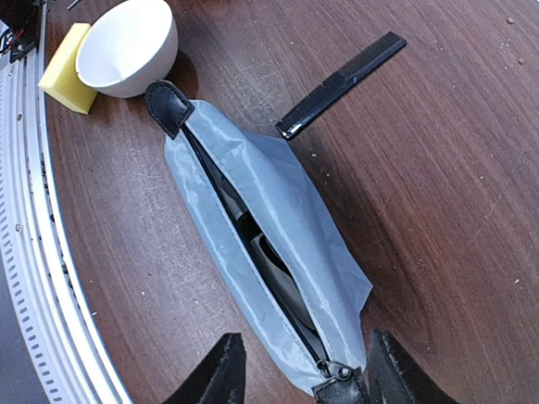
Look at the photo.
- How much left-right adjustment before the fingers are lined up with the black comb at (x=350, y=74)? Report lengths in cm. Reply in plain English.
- Roughly 4.6 cm to the right.
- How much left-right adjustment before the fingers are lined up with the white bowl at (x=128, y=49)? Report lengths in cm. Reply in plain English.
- Roughly 20.1 cm to the left.
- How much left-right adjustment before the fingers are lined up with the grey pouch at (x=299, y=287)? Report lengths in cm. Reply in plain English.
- Roughly 0.3 cm to the left.
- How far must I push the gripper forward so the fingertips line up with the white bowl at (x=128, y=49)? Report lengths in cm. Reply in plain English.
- 27.4 cm or so.
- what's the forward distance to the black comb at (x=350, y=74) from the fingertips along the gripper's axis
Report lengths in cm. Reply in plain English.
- Approximately 25.2 cm.
